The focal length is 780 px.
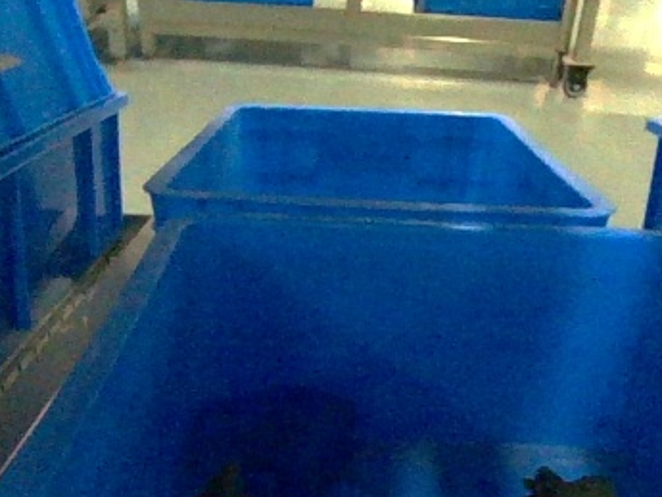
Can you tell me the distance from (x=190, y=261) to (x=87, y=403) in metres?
0.210

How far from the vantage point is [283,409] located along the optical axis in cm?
48.9

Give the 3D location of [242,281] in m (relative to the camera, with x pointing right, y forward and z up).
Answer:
(-0.056, 0.494, -0.021)

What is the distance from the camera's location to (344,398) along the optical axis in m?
0.519

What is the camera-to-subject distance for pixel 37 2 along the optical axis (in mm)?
756

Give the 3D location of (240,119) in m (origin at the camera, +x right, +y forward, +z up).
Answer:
(-0.104, 0.911, 0.146)

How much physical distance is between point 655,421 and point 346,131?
1.773 feet

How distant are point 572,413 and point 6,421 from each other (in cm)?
38.4

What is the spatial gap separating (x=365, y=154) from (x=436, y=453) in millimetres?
482

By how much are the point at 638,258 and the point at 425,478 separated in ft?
0.635

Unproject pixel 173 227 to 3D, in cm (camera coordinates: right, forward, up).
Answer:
(-9.4, 46.8, 1.2)

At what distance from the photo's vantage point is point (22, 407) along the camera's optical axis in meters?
0.532

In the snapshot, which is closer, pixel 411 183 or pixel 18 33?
pixel 18 33

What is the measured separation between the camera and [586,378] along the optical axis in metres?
0.513

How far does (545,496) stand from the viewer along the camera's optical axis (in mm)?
89

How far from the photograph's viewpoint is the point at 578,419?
0.522 meters

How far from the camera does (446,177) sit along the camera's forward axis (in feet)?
3.057

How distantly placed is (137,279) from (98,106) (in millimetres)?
483

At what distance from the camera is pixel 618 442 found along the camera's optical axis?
51.6 centimetres
